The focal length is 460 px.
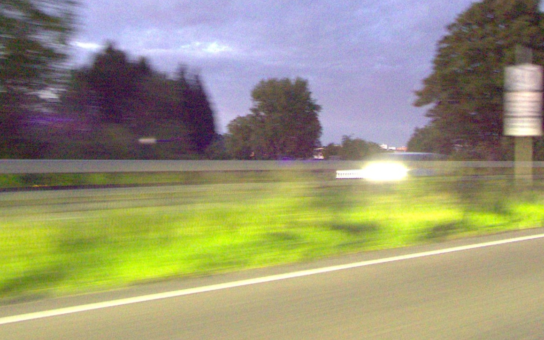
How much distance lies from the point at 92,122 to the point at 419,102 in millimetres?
25959

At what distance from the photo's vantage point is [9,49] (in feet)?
52.1

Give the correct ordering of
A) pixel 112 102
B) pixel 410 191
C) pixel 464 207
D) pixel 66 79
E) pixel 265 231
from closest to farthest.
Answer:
pixel 265 231
pixel 464 207
pixel 410 191
pixel 66 79
pixel 112 102

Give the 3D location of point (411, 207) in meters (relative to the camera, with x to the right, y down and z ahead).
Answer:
(2.53, 0.66, 8.74)

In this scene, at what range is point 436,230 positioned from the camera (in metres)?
8.51

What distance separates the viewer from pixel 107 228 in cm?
641

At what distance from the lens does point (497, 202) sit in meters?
10.7

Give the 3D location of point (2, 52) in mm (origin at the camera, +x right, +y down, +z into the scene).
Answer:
(-9684, -4057, 15711)

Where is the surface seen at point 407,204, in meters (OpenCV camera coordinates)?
(2.46, 0.59, 8.74)

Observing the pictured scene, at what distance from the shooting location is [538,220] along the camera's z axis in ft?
32.9

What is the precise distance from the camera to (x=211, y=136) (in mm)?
29658

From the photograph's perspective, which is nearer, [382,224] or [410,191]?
[382,224]

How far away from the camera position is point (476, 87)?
33.6 meters

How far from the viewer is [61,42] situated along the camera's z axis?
62.4 ft

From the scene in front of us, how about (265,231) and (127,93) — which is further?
(127,93)

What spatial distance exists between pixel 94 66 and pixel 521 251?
2387 cm

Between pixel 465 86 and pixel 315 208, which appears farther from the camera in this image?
pixel 465 86

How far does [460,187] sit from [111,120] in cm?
1953

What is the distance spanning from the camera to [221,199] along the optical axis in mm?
7463

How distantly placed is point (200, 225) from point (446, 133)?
1275 inches

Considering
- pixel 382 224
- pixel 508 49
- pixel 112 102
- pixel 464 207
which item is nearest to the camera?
pixel 382 224

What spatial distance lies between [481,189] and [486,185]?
29 centimetres

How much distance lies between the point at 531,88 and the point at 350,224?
6.98 m
